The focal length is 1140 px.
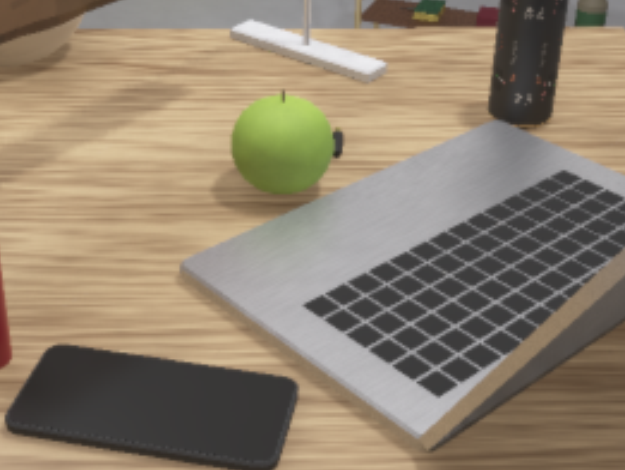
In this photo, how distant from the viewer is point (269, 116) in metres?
0.799

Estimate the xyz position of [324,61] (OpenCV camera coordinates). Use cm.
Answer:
(1.1, -15.7, 102.0)

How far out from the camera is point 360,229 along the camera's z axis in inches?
30.63

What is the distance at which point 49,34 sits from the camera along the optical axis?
97.9 cm

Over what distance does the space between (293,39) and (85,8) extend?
0.282m

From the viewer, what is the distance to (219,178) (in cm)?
85.5

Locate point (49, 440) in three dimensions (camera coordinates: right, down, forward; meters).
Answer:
(-0.141, 0.109, 0.611)

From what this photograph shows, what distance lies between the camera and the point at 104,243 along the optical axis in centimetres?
77.6

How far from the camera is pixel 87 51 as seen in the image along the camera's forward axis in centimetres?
104.9

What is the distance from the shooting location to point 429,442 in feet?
1.974

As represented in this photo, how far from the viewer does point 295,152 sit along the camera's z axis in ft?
2.607

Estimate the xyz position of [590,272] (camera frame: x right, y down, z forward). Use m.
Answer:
(0.179, 0.024, 0.742)

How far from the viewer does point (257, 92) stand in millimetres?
983
